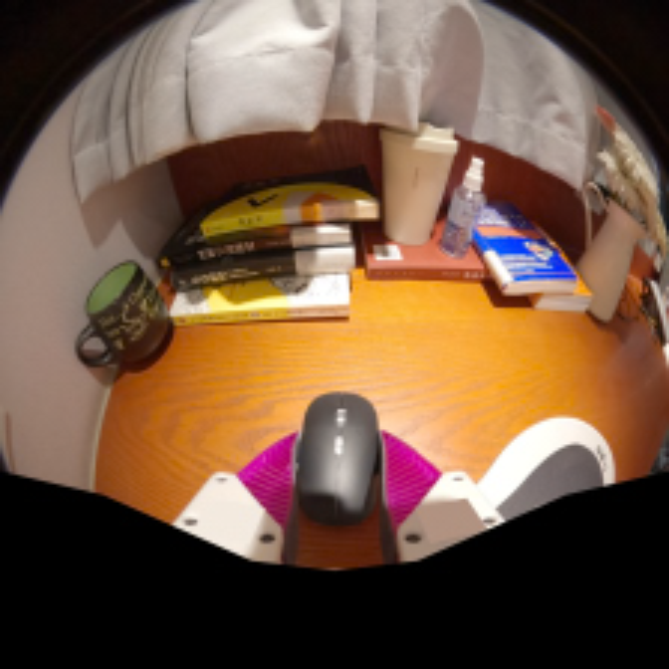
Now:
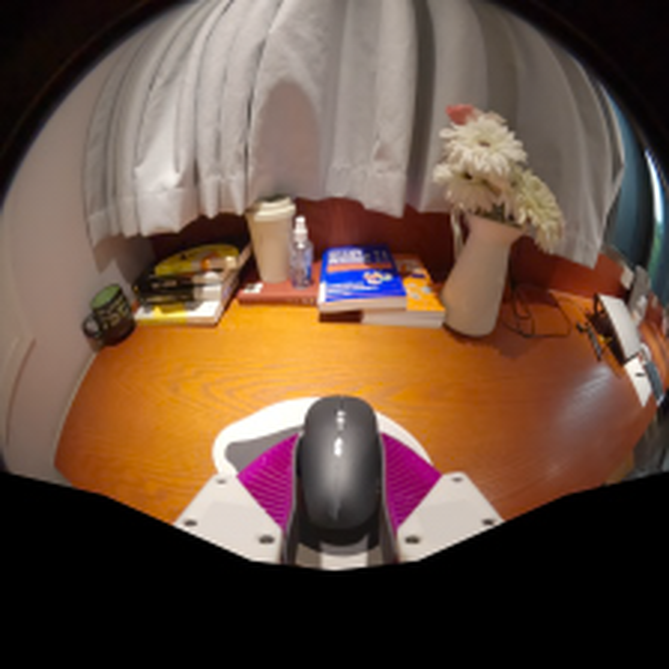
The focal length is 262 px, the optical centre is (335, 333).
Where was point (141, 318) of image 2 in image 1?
[184, 314]
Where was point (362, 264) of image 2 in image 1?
[511, 229]
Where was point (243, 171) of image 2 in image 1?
[421, 68]
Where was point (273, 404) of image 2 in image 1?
[503, 447]
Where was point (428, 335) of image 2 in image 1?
[582, 322]
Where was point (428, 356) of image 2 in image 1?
[590, 348]
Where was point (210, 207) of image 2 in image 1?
[366, 105]
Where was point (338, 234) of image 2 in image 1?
hidden
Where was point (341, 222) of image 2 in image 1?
hidden
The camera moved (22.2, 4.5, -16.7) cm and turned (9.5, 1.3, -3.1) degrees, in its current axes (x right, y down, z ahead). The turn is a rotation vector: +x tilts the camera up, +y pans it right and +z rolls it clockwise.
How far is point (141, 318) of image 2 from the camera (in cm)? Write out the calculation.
Same point in image 1: (184, 314)
Lens distortion: too large to triangulate
Estimated depth ≈ 43.3 cm
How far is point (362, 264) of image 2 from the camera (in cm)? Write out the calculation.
Same point in image 1: (511, 229)
Lens distortion: too large to triangulate
Estimated depth ≈ 50.9 cm
